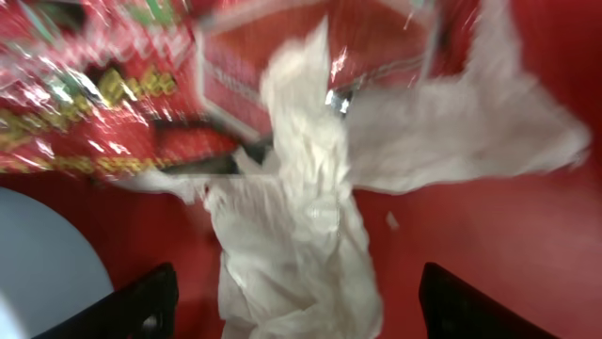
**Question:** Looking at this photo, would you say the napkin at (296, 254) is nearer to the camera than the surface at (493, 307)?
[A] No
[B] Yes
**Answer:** [A] No

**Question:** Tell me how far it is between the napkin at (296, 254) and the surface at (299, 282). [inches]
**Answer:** 0.4in

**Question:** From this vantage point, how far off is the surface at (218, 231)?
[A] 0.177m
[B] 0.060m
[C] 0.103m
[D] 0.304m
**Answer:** [C] 0.103m

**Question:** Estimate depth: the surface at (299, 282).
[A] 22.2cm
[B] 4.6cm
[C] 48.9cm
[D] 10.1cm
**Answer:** [D] 10.1cm

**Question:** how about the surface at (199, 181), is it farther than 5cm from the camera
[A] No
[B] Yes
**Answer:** [B] Yes

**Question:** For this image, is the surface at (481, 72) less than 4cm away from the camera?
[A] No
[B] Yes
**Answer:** [A] No

